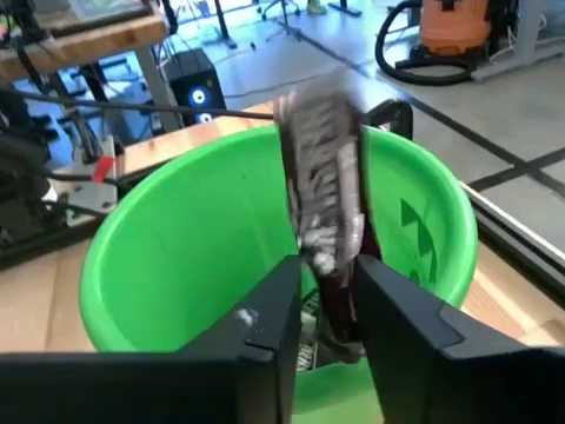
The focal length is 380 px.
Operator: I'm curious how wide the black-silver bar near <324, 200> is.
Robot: 0.020 m.
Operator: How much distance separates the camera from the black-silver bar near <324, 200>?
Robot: 0.105 m.
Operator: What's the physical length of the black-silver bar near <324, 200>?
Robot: 0.071 m.
